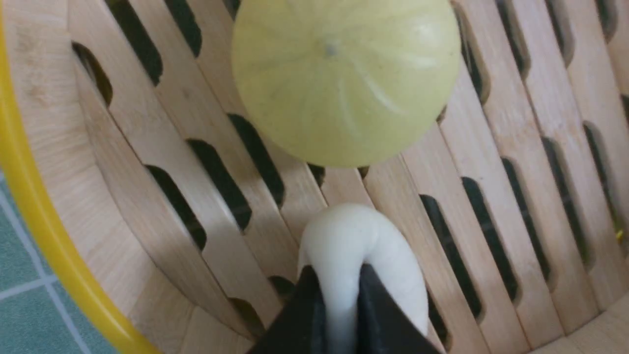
How far is the surface at 447,281 from me, looking through this camera? Give it in centimetres.
Depth: 15.4 centimetres.

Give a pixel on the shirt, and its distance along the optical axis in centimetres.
I can't find the shirt in this picture.

Locate a yellow bun with one point.
344,78

